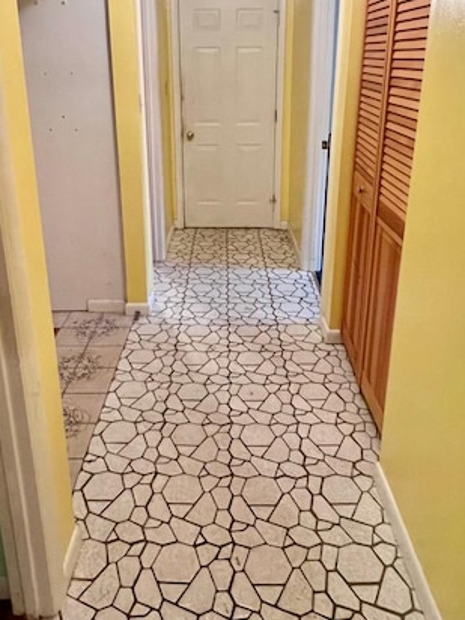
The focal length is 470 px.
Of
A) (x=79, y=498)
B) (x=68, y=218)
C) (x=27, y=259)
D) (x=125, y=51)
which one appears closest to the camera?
(x=27, y=259)

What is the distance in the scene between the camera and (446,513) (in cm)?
130

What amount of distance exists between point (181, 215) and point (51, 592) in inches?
118

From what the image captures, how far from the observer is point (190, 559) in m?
1.58

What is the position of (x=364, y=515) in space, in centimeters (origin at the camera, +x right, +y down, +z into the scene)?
(43, 63, 172)

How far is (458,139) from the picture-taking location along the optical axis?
1.06 meters

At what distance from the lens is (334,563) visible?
1.59m

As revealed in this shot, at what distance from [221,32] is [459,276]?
116 inches

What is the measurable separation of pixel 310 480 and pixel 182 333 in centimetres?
108

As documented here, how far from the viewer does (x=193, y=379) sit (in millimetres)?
2303

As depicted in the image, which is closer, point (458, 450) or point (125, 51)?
point (458, 450)

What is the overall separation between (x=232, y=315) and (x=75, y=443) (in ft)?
3.75

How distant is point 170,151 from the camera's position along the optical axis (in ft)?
11.9

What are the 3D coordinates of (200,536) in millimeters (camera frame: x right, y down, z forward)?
(-102, 669, 1646)

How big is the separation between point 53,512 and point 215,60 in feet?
10.2

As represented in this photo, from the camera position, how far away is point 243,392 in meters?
2.23

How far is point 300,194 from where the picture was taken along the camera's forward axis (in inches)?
129

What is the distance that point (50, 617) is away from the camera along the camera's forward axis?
1.44 metres

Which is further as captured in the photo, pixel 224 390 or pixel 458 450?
pixel 224 390

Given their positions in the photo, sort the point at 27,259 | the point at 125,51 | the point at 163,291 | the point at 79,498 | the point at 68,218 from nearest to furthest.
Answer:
the point at 27,259 < the point at 79,498 < the point at 125,51 < the point at 68,218 < the point at 163,291

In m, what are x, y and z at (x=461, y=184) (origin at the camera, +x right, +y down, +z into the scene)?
(0.53, -0.30, 1.07)

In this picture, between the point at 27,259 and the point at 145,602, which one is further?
the point at 145,602

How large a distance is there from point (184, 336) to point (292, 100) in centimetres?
204
